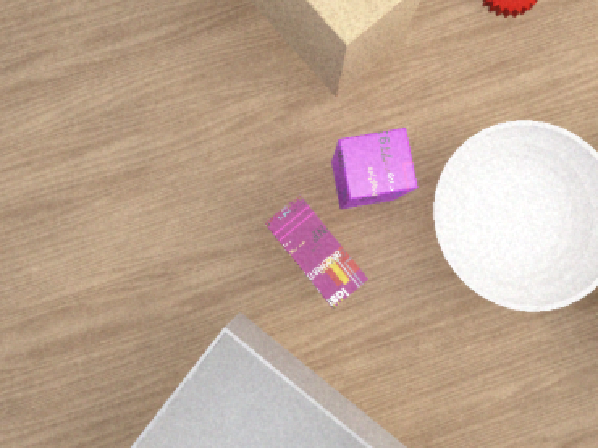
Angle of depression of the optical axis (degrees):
88
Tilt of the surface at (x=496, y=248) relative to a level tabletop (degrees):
1
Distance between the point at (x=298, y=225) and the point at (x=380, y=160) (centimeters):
5.9
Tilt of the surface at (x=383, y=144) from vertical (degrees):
90
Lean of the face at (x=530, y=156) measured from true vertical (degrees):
49
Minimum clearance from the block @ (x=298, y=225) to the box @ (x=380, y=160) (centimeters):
1.7
